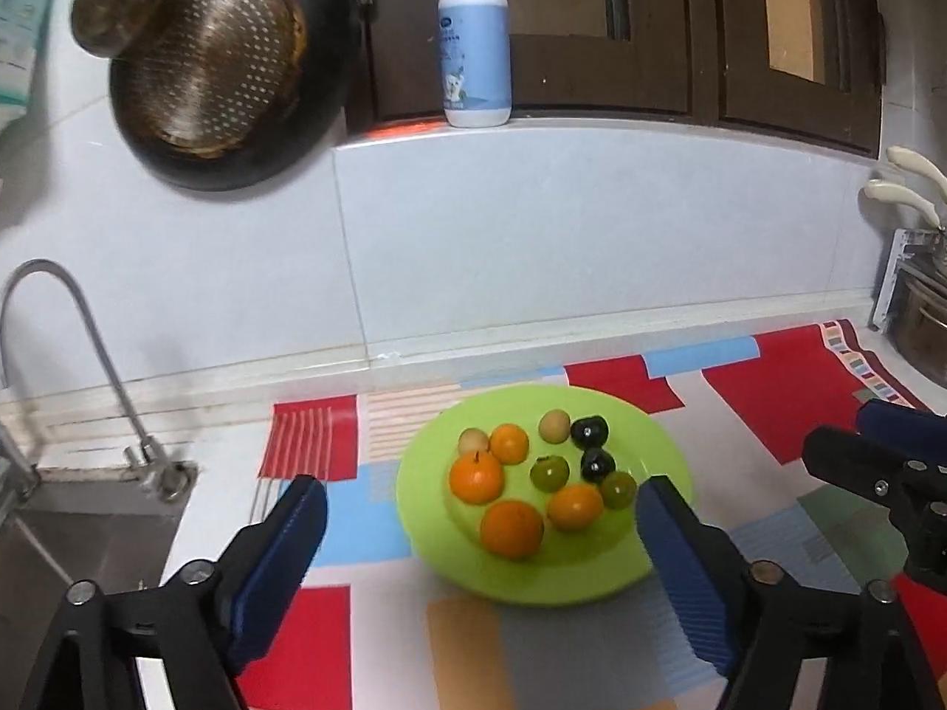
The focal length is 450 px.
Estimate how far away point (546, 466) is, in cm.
31.8
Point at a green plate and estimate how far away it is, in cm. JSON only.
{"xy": [587, 566], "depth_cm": 26.1}
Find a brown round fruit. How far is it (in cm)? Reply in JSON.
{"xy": [513, 526], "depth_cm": 26.6}
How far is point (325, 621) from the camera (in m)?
0.242
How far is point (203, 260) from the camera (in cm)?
35.0
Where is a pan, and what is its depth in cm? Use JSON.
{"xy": [242, 83], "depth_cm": 24.7}
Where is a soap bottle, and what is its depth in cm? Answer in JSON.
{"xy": [472, 9], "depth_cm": 28.3}
